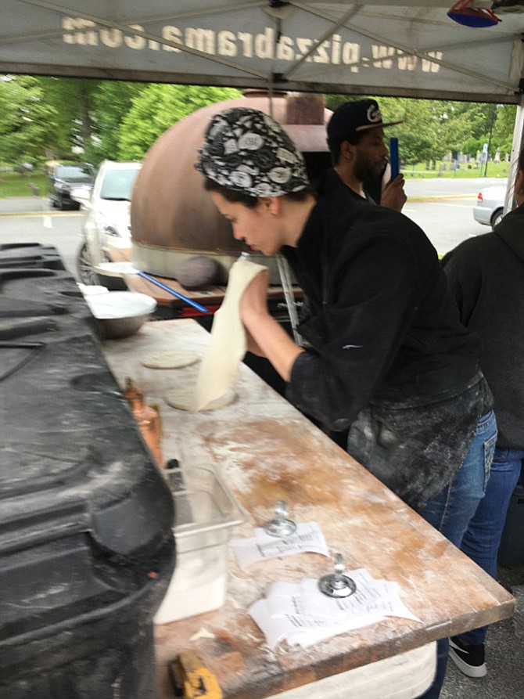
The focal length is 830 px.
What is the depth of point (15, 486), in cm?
94.0
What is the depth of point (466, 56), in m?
3.246
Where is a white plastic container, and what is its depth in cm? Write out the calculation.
Location: (198, 542)
Opposite edges: (192, 615), (207, 466)
Size in the image = sqrt((207 - 192)**2 + (615 - 466)**2) = 150 px
True size ~ 21.9 cm
Depth = focal length * true size / size in the image = 830 * 21.9 / 150 = 121.2 cm
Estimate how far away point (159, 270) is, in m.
3.393
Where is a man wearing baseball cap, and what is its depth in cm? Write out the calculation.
Location: (364, 152)
Opposite edges: (345, 102), (383, 205)
Size in the image = sqrt((383 - 345)**2 + (205 - 102)**2) = 110 px
True size ~ 35.4 cm
Depth = focal length * true size / size in the image = 830 * 35.4 / 110 = 267.1 cm
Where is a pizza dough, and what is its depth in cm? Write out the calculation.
Location: (225, 338)
Opposite edges: (206, 408), (247, 260)
Size in the image = sqrt((247 - 206)**2 + (408 - 260)**2) = 154 px
True size ~ 31.1 cm
Depth = focal length * true size / size in the image = 830 * 31.1 / 154 = 167.6 cm
